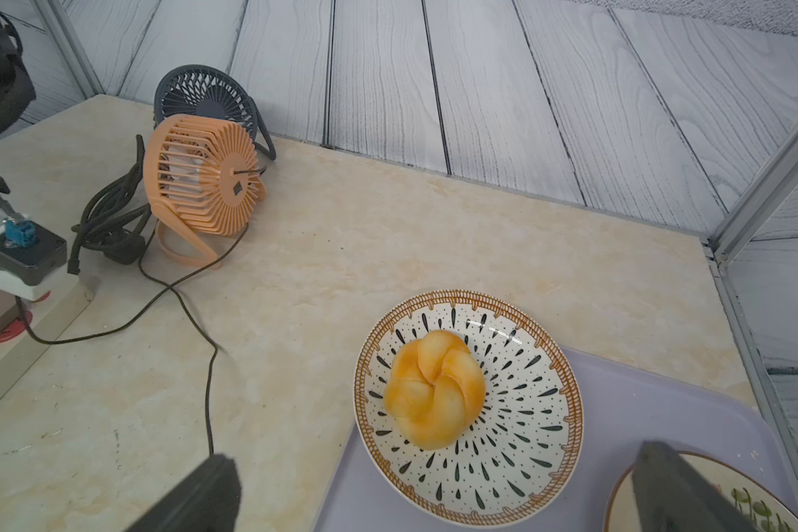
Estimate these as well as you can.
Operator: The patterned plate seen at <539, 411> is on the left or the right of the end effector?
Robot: right
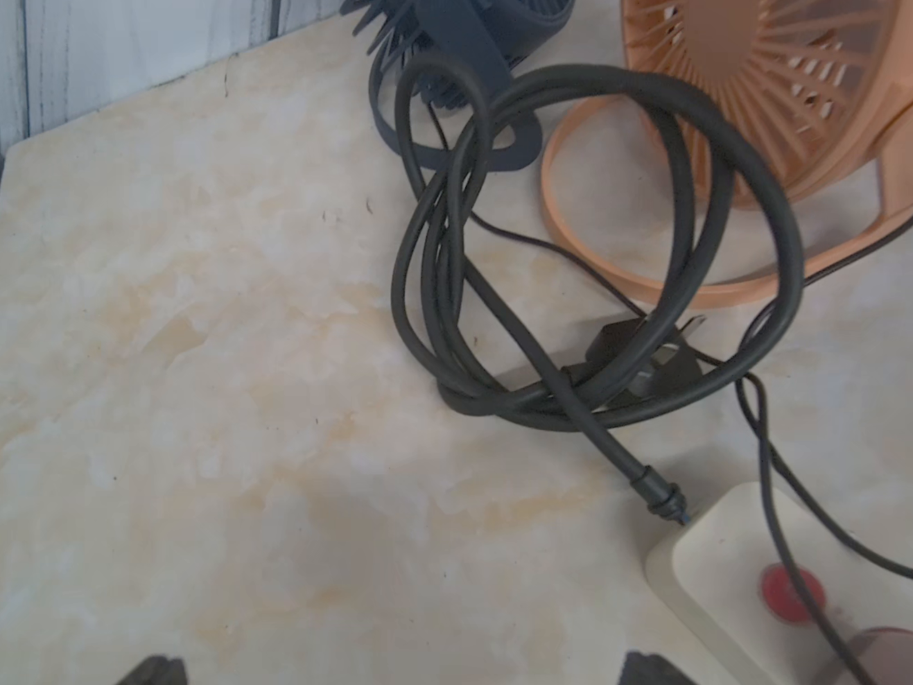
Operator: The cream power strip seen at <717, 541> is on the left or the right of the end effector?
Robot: right
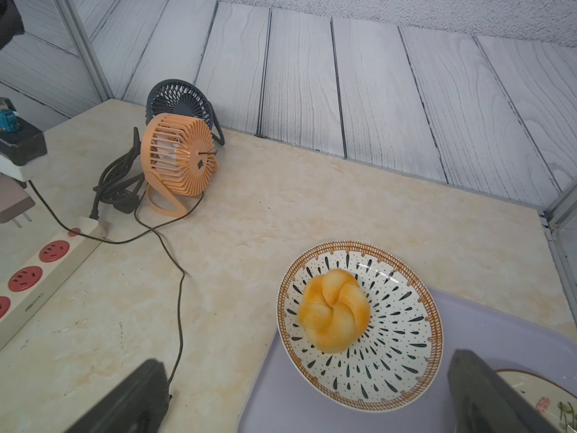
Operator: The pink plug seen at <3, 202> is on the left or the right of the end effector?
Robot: left
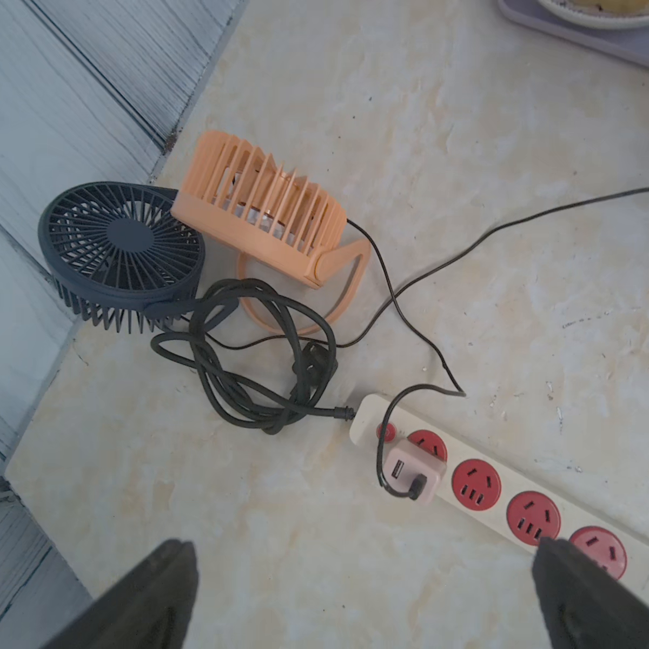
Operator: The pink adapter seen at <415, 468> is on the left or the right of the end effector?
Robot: right
